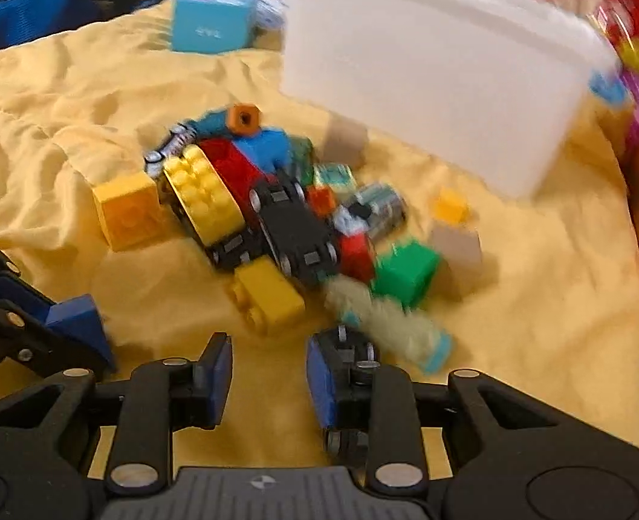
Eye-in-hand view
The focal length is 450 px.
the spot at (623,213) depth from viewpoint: 0.349 m
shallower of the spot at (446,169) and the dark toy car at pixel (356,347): the dark toy car at pixel (356,347)
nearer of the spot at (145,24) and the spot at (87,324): the spot at (87,324)
